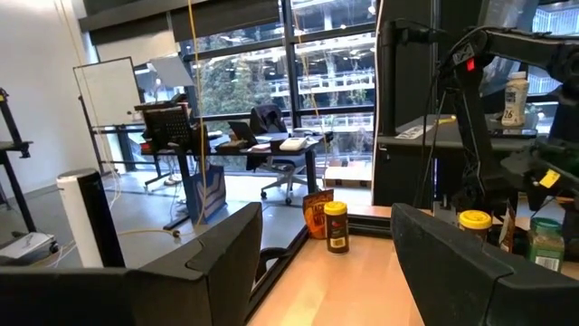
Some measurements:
Prompt: Say the depth of the point at (213, 112). [m] Just the number.
Response: 3.79

Prompt: How far is it from the point at (326, 229) over to the point at (539, 276)? [m] Just the number.
Response: 0.60

Prompt: what is distance of the point at (95, 110) to the camera
[m] Just the number.
Response: 3.67

Prompt: Which one is more distant from the lens: the point at (59, 128) or the point at (539, 276)?
Response: point at (59, 128)

Prompt: Please compute the straight-line distance between the point at (95, 110) and the point at (381, 58). [m] Just the number.
Response: 3.86

Prompt: Which is further into the scene, the point at (130, 257) or the point at (326, 229)?
Response: point at (130, 257)

Prompt: Depth reading at the point at (381, 58)? [m] Just the number.
Response: 1.05

